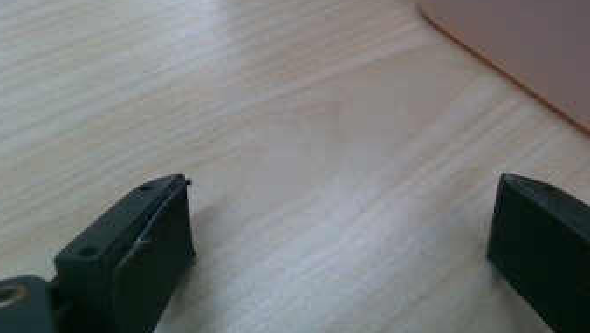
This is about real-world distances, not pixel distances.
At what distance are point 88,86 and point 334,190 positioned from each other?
3.61 inches

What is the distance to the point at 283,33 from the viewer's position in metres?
0.143

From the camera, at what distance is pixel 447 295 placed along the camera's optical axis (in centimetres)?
9.6

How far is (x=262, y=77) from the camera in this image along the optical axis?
13.3 centimetres

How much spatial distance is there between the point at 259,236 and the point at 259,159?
0.080 feet

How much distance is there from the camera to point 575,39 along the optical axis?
0.103m

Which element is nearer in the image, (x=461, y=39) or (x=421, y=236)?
(x=421, y=236)

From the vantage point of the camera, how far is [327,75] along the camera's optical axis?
13.3 cm

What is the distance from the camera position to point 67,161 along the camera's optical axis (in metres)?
0.117

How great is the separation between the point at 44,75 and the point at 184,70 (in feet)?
0.159

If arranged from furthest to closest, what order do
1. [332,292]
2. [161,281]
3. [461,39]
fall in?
[461,39]
[332,292]
[161,281]

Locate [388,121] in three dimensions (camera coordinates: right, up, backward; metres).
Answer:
(0.031, 0.015, -0.123)

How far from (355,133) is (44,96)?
105 millimetres

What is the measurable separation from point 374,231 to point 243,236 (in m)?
0.036

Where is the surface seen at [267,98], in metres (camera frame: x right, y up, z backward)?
(-0.009, 0.023, -0.128)

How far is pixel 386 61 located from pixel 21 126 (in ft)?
0.407

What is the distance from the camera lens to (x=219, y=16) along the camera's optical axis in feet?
0.487

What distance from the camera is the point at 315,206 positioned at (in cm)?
10.9

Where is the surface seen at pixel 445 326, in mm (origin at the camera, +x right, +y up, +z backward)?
(38, -40, -93)

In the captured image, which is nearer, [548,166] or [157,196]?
[157,196]

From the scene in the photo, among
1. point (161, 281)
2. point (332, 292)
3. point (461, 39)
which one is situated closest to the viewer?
point (161, 281)

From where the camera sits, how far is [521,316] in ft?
0.307
